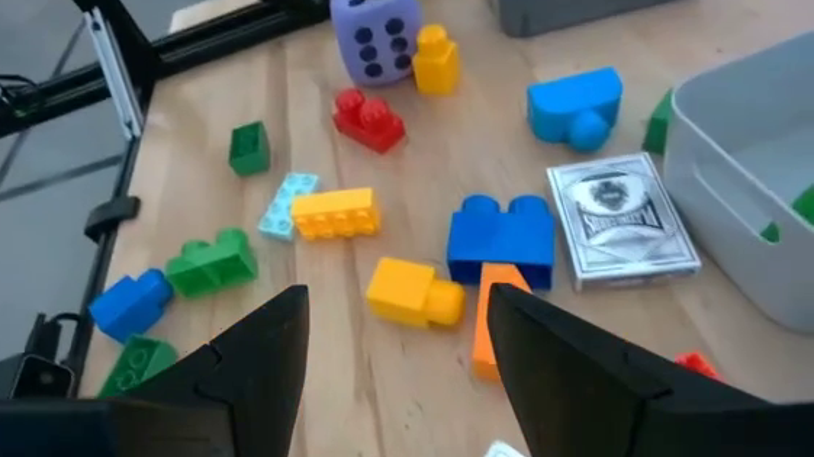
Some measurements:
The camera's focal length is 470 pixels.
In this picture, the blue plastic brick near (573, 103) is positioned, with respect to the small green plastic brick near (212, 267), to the right.
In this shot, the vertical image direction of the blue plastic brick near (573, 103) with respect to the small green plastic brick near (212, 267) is up.
